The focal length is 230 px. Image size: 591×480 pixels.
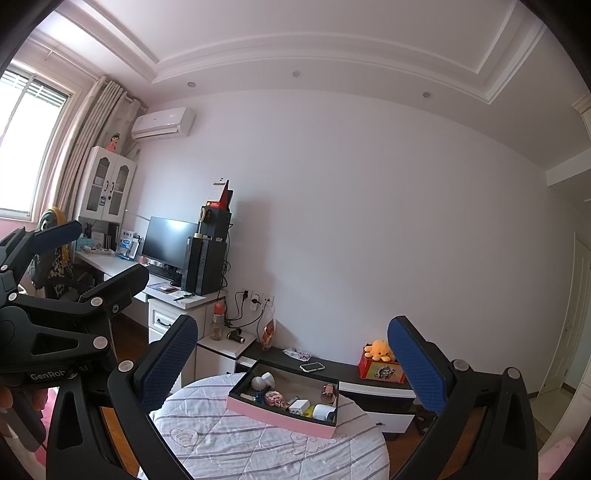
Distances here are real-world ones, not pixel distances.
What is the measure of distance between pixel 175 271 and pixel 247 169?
1005 millimetres

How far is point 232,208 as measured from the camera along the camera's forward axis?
171.5 centimetres

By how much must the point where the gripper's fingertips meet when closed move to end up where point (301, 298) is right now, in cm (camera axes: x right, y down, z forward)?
(7.4, 28.4, 145.7)

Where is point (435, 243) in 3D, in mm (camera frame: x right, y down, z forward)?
(1070, -67, 1442)

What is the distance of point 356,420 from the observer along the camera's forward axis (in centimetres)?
49.4

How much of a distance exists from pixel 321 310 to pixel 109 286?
1549 mm

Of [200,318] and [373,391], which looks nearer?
[373,391]

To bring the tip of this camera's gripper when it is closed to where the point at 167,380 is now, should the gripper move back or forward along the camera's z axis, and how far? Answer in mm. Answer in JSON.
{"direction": "back", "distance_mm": 55}

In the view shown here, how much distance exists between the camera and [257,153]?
171.0 cm

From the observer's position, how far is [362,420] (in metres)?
0.50

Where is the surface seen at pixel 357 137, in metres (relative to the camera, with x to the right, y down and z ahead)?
(0.523, -0.913, 1.579)

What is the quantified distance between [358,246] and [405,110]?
1300 mm

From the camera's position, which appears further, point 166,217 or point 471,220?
point 166,217

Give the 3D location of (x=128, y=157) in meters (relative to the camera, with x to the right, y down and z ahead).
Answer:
(-1.905, -1.120, 2.009)

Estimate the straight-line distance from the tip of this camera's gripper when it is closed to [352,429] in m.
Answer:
0.56

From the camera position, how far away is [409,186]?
1.50 metres

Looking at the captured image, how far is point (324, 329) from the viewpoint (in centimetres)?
154.7

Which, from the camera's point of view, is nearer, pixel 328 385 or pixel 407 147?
pixel 328 385

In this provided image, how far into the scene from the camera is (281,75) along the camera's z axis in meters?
1.49

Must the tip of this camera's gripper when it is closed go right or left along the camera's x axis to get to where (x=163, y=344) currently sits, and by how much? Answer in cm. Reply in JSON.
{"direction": "left", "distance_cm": 5.4}

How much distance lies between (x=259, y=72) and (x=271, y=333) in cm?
210.1

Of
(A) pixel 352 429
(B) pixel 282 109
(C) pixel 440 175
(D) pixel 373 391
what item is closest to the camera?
(A) pixel 352 429

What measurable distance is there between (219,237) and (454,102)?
84.56 inches

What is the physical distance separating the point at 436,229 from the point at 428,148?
672 mm

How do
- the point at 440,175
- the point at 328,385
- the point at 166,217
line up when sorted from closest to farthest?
the point at 328,385 < the point at 440,175 < the point at 166,217

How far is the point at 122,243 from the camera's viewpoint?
6.100 feet

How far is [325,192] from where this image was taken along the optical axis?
1.60 meters
